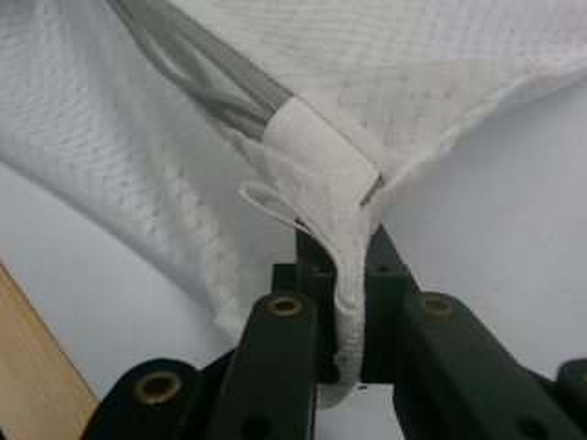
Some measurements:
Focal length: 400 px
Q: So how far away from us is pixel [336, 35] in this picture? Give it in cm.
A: 19.7 cm
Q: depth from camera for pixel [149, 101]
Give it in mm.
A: 169 mm
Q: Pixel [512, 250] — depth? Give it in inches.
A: 5.8 in
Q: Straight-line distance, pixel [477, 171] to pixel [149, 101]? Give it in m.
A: 0.140 m
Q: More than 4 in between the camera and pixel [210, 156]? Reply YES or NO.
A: YES
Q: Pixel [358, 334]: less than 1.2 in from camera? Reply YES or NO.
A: NO
